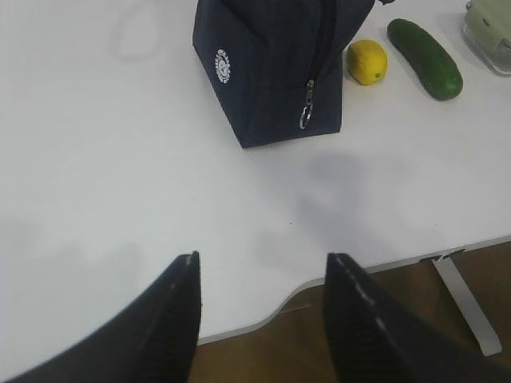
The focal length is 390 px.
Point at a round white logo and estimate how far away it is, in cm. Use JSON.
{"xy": [222, 65], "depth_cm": 40.1}
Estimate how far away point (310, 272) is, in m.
0.33
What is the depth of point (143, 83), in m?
0.47
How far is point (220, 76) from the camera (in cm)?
41.3
